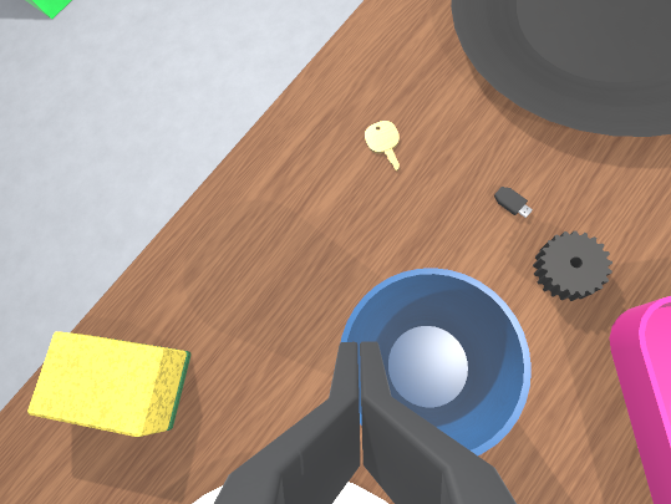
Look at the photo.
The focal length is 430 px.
Along the camera's viewing axis, the plug @ <512, 202> is 12 inches out.
Looking at the key @ <384, 140> and the gear @ <580, 258>, the one further back is the key.
The camera is separated from the spot at pixel <230, 10> by 62 inches.
Along the camera's viewing axis, the sponge @ <110, 385> is 12 inches out.
Seen from the camera, the plate @ <613, 35> lies at a depth of 13 inches.
Along the camera's viewing axis, the spot at pixel <494, 0> is 14 inches out.
